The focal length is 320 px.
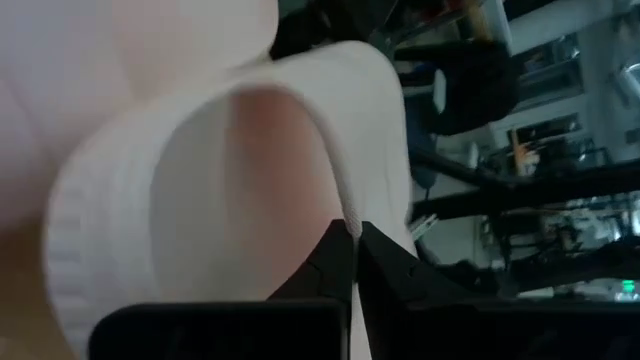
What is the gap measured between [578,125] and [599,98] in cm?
38.3

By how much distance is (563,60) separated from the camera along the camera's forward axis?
4.10 metres

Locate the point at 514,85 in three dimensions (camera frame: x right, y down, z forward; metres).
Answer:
(1.094, -0.555, 1.823)

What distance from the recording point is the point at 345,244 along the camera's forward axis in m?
0.09

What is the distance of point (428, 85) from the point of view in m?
1.82

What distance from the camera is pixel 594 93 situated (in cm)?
409.7

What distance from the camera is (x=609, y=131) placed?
407.4 centimetres

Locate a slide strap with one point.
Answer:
(345, 150)

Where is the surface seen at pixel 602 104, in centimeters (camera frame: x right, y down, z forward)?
(358.7, -100.5, 409.3)

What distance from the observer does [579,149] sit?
4281mm

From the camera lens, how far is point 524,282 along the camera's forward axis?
629 mm

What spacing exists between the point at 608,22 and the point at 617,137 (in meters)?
1.39

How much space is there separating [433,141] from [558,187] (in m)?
1.84

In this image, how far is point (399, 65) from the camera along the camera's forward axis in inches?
81.95

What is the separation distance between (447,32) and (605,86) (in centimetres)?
265.4

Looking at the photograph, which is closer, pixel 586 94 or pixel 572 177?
pixel 572 177

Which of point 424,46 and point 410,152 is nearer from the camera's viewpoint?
point 410,152

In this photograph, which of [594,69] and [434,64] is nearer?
[434,64]
